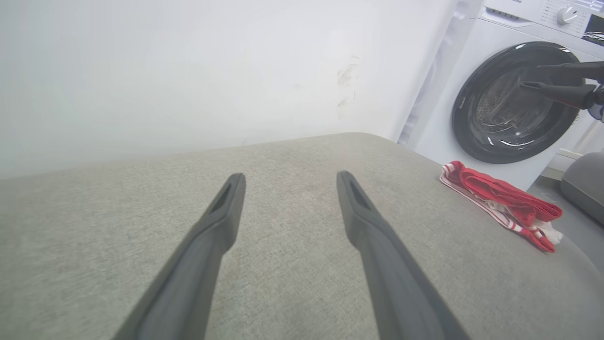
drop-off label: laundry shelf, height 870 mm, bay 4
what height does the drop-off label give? The label gives a height of 870 mm.
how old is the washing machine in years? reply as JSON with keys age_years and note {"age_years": null, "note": "can't tell the machine's age from a photo"}
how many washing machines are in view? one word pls One
Please verify whether the lens is less than 0.3 meters from the point at 336,43. nope
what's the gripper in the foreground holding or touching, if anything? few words nothing, it's empty
What depth does the camera see the point at 373,53 at? Answer in a sentence. The range from the camera to the point at 373,53 is 0.755 meters.
